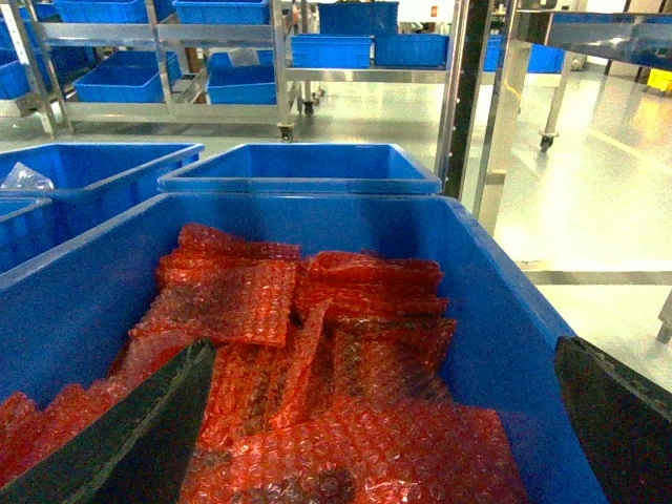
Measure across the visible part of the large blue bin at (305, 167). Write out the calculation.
Real size ≈ 34.7 cm
Edge pixels: (185, 167), (426, 169)
Apparent size = √((426 - 185)² + (169 - 167)²) = 241 px
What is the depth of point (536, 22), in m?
0.62
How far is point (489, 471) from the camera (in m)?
0.22
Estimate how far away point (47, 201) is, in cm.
47.9
